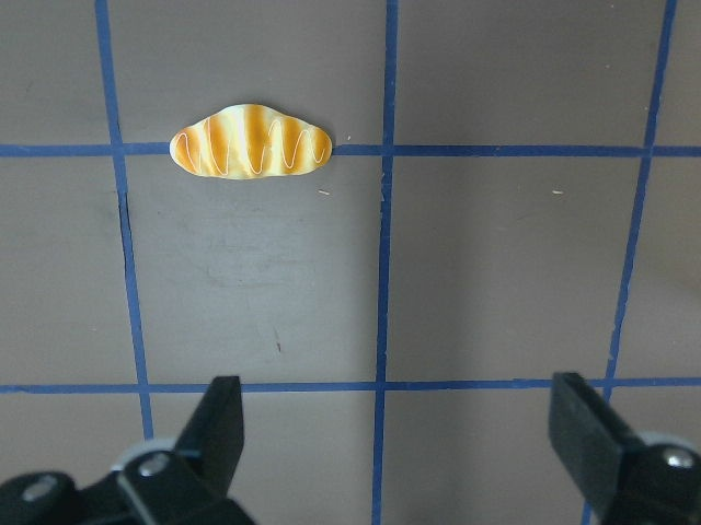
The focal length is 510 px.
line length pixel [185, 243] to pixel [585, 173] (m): 0.38
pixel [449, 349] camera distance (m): 0.52
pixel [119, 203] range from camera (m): 0.47
